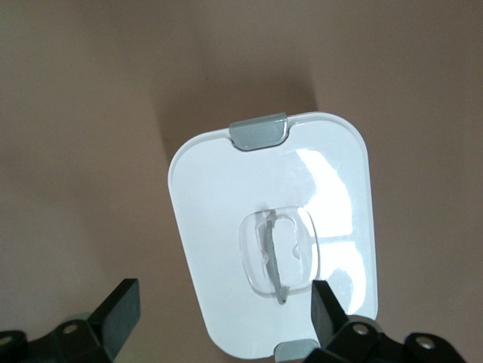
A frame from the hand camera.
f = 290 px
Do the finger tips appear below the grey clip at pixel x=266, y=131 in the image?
Yes.
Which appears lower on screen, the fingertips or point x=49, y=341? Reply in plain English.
In the picture, point x=49, y=341 appears lower than the fingertips.
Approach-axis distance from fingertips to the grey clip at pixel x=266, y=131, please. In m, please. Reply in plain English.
The along-axis distance from the fingertips to the grey clip at pixel x=266, y=131 works out to 0.164m.
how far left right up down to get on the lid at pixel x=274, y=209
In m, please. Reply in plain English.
The sideways and vertical offset from the gripper's axis to the lid at pixel x=274, y=209 is 0.046m right and 0.016m up.
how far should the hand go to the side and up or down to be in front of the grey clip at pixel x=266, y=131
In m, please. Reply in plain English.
The horizontal and vertical correction to target the grey clip at pixel x=266, y=131 is 0.034m right and 0.106m up.
